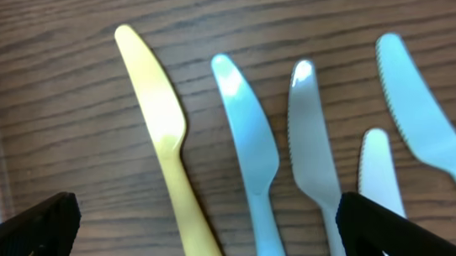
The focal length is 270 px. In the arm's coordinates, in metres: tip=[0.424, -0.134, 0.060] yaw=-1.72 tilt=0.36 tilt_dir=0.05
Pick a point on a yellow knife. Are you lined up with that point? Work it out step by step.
Yellow knife: pixel (155, 93)
Where the gripper would land: (213, 154)
Offset right in the image ≈ -0.035 m
Offset up in the image ≈ 0.036 m
Image right, in the arm's axes = (cos(yaw), sin(yaw)) = (cos(-1.72), sin(-1.72)) = (-0.149, -0.989)
Image up, in the arm's axes = (-sin(yaw), cos(yaw)) = (0.989, -0.149)
Move = offset right × image right + offset up × image up = -0.035 × (-0.149, -0.989) + 0.036 × (0.989, -0.149) = (0.041, 0.029) m
Target = tip + move = (0.424, -0.134) + (0.041, 0.029) = (0.465, -0.105) m
Length of the move = √(0.041² + 0.029²) = 0.050 m
Lined up (within 0.02 m)? 0.050 ≥ 0.02, so no
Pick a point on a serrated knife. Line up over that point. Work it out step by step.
Serrated knife: pixel (258, 156)
Where the gripper would land: (213, 154)
Offset right in the image ≈ 0.026 m
Offset up in the image ≈ 0.000 m
Image right, in the arm's axes = (cos(yaw), sin(yaw)) = (cos(-1.72), sin(-1.72)) = (-0.149, -0.989)
Image up, in the arm's axes = (-sin(yaw), cos(yaw)) = (0.989, -0.149)
Move = offset right × image right + offset up × image up = 0.026 × (-0.149, -0.989) + 0.000 × (0.989, -0.149) = (-0.004, -0.026) m
Target = tip + move = (0.424, -0.134) + (-0.004, -0.026) = (0.420, -0.160) m
Length of the move = √((-0.004)² + (-0.026)²) = 0.026 m
Already lined up (within 0.02 m)? 0.026 ≥ 0.02, so no
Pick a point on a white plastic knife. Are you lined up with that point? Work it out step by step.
White plastic knife: pixel (378, 181)
Where the gripper would land: (213, 154)
Offset right in the image ≈ 0.093 m
Offset up in the image ≈ -0.012 m
Image right, in the arm's axes = (cos(yaw), sin(yaw)) = (cos(-1.72), sin(-1.72)) = (-0.149, -0.989)
Image up, in the arm's axes = (-sin(yaw), cos(yaw)) = (0.989, -0.149)
Move = offset right × image right + offset up × image up = 0.093 × (-0.149, -0.989) + (-0.012) × (0.989, -0.149) = (-0.026, -0.090) m
Target = tip + move = (0.424, -0.134) + (-0.026, -0.090) = (0.398, -0.224) m
Length of the move = √((-0.026)² + (-0.090)²) = 0.094 m
Lined up (within 0.02 m)? 0.094 ≥ 0.02, so no
